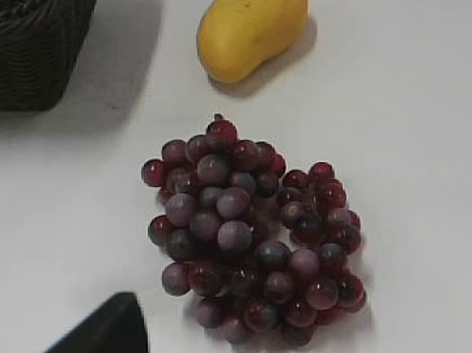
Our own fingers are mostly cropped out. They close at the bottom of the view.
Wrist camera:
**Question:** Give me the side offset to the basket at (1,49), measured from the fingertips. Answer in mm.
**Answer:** left: 200 mm

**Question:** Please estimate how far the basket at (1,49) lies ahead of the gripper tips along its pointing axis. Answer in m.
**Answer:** ~0.333 m

